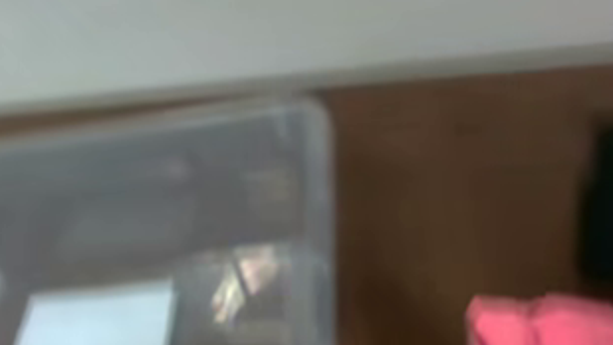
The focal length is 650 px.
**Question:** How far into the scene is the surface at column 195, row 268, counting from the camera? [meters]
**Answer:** Around 0.473 metres

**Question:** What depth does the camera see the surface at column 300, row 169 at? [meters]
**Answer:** Around 0.425 metres

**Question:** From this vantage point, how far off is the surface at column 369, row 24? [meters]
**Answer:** Around 0.597 metres

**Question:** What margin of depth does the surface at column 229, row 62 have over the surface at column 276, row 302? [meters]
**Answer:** Around 0.203 metres

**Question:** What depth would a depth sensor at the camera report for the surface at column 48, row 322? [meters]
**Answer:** Around 0.462 metres

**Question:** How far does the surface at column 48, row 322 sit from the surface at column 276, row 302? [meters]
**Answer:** Around 0.175 metres

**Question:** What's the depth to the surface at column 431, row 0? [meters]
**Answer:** Around 0.573 metres

